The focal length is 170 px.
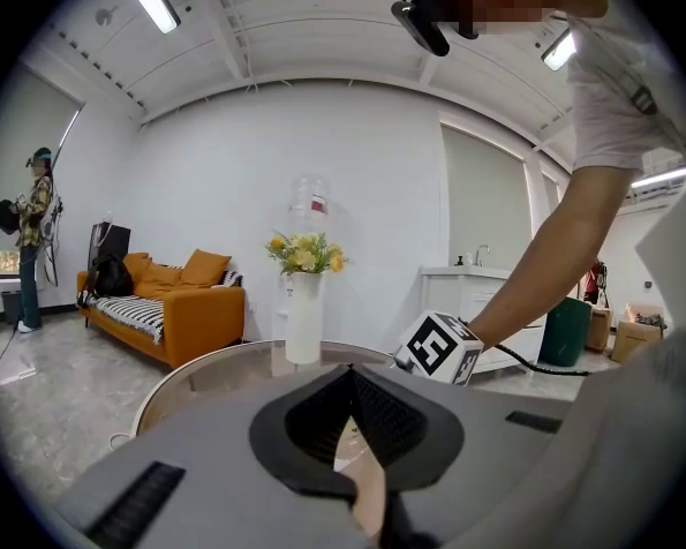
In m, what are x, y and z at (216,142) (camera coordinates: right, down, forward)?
(-1.361, -1.405, 1.361)

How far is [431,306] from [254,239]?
1.500 metres

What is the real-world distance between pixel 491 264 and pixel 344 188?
65.04 inches

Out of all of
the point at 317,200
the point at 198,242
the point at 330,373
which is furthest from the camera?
the point at 198,242

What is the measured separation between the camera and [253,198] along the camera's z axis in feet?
4.439

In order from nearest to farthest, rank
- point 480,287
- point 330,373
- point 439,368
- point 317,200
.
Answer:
point 330,373, point 439,368, point 480,287, point 317,200

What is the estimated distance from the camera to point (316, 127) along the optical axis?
4.500 ft

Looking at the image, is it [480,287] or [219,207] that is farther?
[219,207]

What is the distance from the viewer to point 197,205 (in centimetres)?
134.5

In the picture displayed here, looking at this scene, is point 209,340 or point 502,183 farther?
point 502,183

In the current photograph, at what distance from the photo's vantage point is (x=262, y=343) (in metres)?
0.544

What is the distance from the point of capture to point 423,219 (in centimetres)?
137.3

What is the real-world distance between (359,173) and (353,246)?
0.646m

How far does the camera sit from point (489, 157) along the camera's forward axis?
1.520m

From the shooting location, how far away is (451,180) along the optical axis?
147.0 centimetres

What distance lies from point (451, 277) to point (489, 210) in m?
1.266

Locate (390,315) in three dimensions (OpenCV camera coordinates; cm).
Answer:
(37.8, 33.0, 134.6)

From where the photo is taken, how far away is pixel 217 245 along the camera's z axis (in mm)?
1340

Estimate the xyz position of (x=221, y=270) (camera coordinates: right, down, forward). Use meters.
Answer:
(-0.964, -0.033, 1.238)

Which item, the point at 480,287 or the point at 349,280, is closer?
the point at 480,287

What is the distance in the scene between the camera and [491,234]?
147.7 cm

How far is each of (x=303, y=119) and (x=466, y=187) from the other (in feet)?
5.892

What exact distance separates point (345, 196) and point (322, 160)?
0.407m
